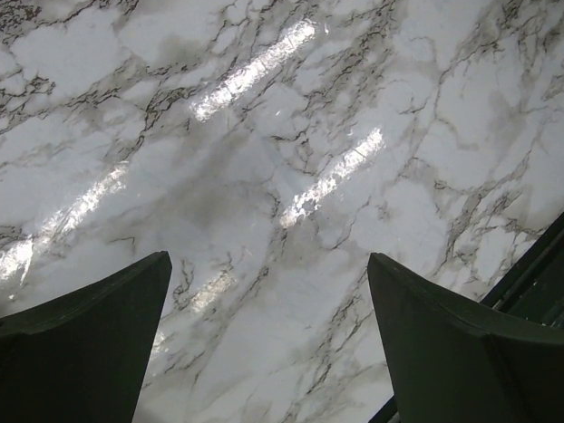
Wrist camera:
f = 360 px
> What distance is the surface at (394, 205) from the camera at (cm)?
It's roughly 29.7 centimeters from the lens.
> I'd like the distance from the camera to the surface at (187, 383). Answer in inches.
The depth is 9.9 inches.
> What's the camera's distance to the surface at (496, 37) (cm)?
Maybe 31.8 centimeters.
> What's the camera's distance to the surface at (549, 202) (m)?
0.358 meters from the camera.
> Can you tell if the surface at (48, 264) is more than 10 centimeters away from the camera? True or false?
True
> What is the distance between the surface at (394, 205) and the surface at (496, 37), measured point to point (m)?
Around 0.183 meters.
